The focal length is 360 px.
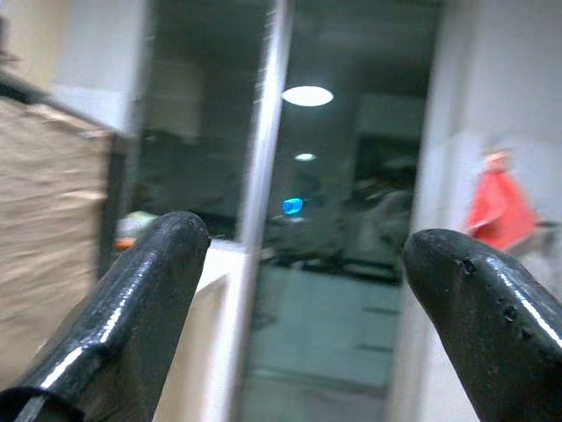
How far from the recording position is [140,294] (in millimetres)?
64

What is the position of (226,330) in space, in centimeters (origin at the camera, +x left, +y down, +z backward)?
(15.3, 38.6, -111.7)

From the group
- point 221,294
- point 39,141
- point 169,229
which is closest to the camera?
point 169,229

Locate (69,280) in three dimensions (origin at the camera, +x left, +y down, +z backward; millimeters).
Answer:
(270, 98, -472)

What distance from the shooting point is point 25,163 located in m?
0.388

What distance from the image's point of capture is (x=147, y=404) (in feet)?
0.225

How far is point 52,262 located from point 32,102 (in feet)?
0.614

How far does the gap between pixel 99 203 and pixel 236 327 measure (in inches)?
28.73

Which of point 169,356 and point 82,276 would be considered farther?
point 82,276

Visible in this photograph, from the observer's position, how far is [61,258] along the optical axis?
0.453 meters

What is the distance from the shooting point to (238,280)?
1.139m

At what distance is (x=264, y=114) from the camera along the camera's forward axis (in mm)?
1175

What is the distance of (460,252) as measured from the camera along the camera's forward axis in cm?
7.7

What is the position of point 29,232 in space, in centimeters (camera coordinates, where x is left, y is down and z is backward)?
(27.4, 3.0, -40.1)

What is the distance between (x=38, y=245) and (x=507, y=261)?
470mm

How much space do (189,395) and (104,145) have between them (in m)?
0.680

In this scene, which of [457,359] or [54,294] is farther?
[54,294]

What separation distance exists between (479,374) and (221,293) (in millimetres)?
1000

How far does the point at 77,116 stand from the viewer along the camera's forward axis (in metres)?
0.452

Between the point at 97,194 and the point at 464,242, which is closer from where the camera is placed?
the point at 464,242

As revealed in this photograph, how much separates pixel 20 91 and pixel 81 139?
9.8 cm

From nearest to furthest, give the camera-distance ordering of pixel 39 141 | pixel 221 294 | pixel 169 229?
pixel 169 229 < pixel 39 141 < pixel 221 294

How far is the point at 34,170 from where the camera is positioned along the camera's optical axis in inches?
15.72
